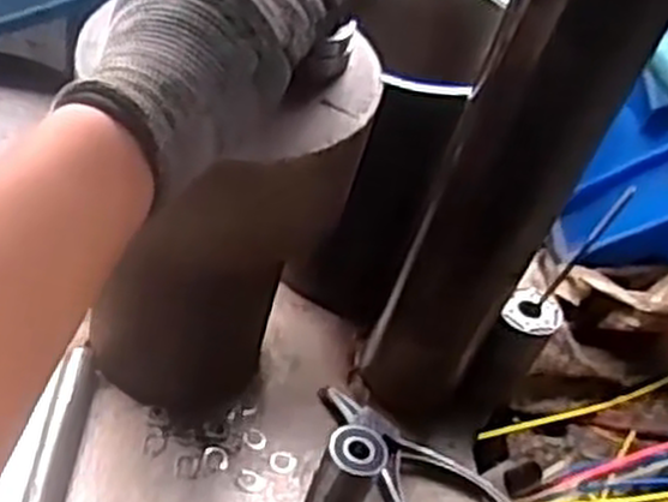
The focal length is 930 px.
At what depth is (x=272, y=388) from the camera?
1.983 ft

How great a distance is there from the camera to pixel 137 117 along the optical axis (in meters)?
0.333

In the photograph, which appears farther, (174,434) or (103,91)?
(174,434)

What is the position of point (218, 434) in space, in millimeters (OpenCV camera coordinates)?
(-70, 112, 562)

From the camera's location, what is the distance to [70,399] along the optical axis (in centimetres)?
54.1

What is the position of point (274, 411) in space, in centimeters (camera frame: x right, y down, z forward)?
(-3.9, 10.2, 59.3)

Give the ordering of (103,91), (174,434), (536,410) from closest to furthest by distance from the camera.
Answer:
1. (103,91)
2. (174,434)
3. (536,410)

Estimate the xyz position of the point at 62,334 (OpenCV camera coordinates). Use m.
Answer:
(-0.096, 0.029, 0.319)

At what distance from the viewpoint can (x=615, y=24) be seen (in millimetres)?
436

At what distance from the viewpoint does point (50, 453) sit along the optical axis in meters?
0.513

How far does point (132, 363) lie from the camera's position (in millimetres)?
548

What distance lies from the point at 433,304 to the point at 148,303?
0.166 metres

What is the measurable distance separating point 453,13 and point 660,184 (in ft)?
0.842

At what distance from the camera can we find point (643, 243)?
0.810m

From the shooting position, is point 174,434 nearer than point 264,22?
No

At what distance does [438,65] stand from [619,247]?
10.15 inches

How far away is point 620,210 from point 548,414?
6.79 inches

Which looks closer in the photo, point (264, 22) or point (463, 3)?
point (264, 22)

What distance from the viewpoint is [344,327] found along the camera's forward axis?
65.1 cm

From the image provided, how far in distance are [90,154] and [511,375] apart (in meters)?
0.375

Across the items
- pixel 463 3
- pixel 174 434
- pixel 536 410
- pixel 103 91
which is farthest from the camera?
pixel 536 410

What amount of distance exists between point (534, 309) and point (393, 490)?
14.0 centimetres

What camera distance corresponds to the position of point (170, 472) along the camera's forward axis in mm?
541
